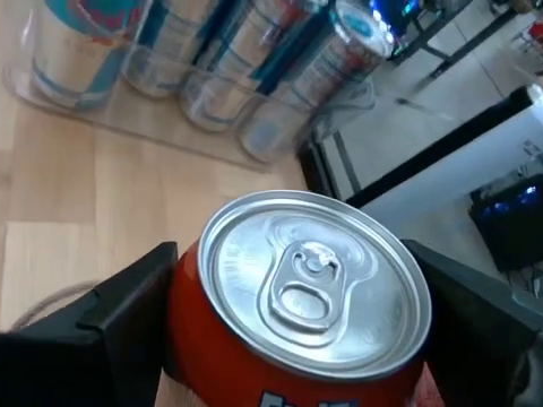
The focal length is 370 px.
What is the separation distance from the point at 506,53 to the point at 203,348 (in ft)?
13.16

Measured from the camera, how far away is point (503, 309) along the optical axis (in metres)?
0.07

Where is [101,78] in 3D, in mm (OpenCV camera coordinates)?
(-110, -81, 231)

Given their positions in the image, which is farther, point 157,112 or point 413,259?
point 157,112

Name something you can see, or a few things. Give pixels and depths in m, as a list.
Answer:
- red soda can (307, 287): 0.079 m

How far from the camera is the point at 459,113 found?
295.8 centimetres

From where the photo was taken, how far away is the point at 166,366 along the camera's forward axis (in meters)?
0.09

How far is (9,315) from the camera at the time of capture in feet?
0.57

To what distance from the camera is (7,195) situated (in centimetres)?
20.0

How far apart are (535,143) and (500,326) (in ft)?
3.23

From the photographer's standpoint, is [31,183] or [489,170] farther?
[489,170]

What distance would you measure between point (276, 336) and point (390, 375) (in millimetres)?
23

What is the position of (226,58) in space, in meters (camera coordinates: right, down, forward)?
(-0.032, -0.104, 0.260)

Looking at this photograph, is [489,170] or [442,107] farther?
[442,107]

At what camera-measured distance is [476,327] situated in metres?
0.08

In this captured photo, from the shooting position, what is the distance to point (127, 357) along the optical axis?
6.9 centimetres

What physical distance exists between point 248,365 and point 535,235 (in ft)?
8.40

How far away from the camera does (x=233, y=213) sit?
0.289ft
